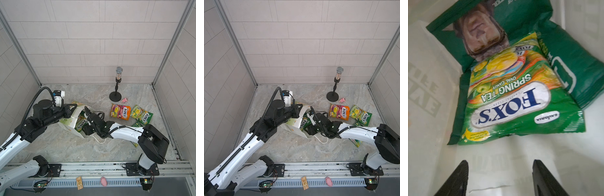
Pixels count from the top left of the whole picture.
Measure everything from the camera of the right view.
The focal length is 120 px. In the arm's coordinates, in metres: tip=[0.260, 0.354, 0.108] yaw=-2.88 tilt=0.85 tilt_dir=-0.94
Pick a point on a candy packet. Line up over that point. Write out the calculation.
Candy packet: at (512, 104)
Spot straight below the gripper: (512, 159)
Offset right in the picture ≈ 0.006 m
Offset up in the picture ≈ 0.056 m
Picture right, in the arm's axes = (cos(yaw), sin(yaw)) = (cos(-2.88), sin(-2.88)) = (-0.966, -0.259)
Picture up, in the arm's axes = (-sin(yaw), cos(yaw)) = (0.259, -0.966)
Move = offset right × picture right + offset up × picture up = 0.006 × (-0.966, -0.259) + 0.056 × (0.259, -0.966) = (0.009, -0.056) m
Target = tip + move = (0.260, 0.354) + (0.009, -0.056) = (0.269, 0.298) m
Distance to move = √(0.009² + (-0.056)²) = 0.057 m
Lined up before moving (within 0.02 m)? 0.057 ≥ 0.02, so no
